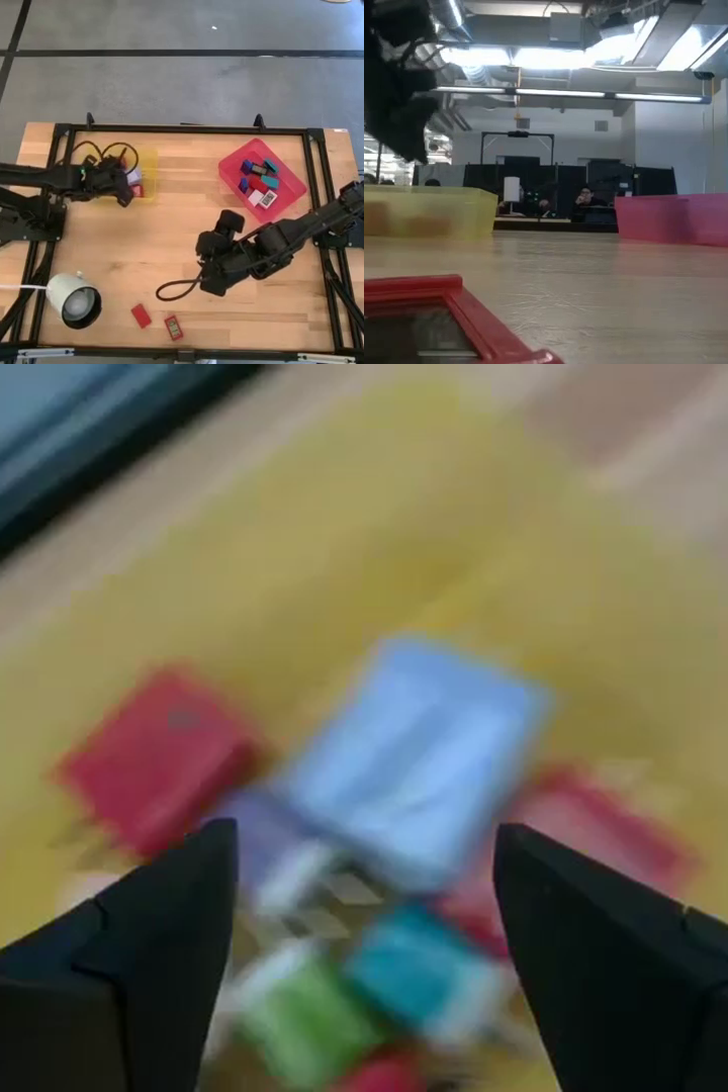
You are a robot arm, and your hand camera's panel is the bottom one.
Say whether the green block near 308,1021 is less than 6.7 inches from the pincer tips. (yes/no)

Yes

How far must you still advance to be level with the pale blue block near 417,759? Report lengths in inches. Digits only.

2.3

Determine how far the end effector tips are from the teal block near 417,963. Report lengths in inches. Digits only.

3.1

